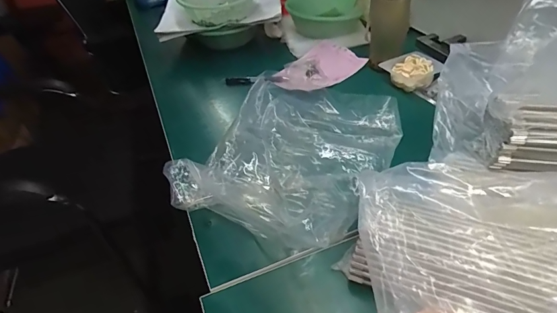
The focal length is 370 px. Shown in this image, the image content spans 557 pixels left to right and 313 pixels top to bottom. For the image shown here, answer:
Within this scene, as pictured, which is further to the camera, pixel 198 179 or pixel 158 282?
pixel 158 282

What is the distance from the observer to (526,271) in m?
0.331

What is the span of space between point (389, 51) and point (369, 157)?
295 mm

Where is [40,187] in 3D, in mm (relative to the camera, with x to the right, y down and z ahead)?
(-524, 68, 812)

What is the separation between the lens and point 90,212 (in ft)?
3.044

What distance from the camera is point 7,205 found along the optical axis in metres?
0.812

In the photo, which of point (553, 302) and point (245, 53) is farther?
point (245, 53)

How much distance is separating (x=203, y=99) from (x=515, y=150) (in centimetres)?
66.9

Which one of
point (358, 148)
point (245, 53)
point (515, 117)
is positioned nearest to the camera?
point (515, 117)

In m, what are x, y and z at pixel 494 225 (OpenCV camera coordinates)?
(0.200, 0.064, 0.341)

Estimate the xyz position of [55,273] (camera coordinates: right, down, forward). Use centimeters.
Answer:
(-65.7, 34.2, 108.3)

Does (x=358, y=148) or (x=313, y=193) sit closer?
(x=313, y=193)

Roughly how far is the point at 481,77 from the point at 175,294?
109.8cm

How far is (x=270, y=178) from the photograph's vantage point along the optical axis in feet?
1.769

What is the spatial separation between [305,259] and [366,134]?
24.6 cm

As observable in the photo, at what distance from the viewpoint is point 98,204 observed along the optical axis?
913 millimetres

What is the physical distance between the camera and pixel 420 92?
676mm

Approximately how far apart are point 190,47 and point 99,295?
83.8 centimetres

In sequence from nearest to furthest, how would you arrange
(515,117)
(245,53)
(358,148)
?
(515,117) → (358,148) → (245,53)

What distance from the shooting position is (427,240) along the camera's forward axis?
1.178 ft

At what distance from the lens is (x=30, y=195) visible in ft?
2.655

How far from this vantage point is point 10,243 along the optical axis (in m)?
0.934

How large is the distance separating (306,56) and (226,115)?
233mm
